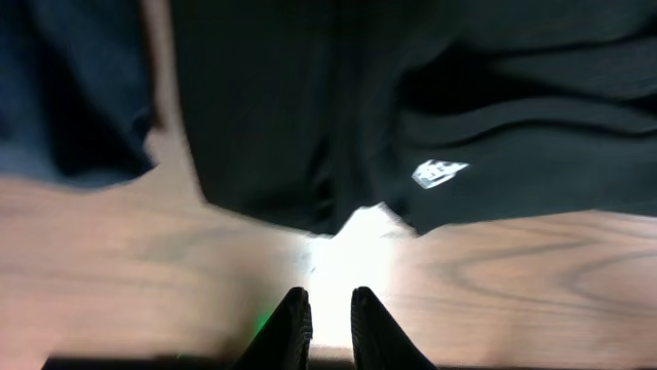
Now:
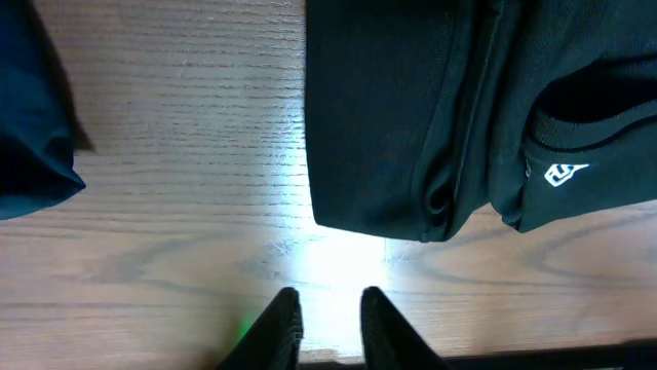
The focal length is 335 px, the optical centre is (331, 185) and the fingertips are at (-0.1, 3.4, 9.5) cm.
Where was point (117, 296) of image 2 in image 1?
[153, 275]
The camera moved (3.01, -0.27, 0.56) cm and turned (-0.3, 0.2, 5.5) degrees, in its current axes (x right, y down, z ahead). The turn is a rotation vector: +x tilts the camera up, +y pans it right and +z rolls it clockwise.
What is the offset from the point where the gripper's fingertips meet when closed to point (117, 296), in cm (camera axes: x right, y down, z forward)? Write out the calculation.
Same point in image 1: (153, 275)
Lens distortion: small
With the camera's turn undone = (153, 275) rotated by (0.3, -0.2, -5.5) degrees = (161, 290)
Disparity in x = 161 - 117 = 44 px
Pixels from centre = 161 - 331 = -170 px
Depth = (focal length * move right - pixels from centre * move ahead) / disparity = (335 * 3.01 - (-170) * 0.56) / 44 = (1008.35 - (-95.2)) / 44 = 1103.55 / 44 = 25.1 cm
Right of the camera: about -16.2 cm
Down from the camera: about 8.4 cm
From the fingertips = (right, down, depth) - fingertips = (-16.2, 8.4, 25.1) - (-0.1, 3.4, 9.5) = (-16.1, 5.0, 15.6) cm
Between the fingers? no
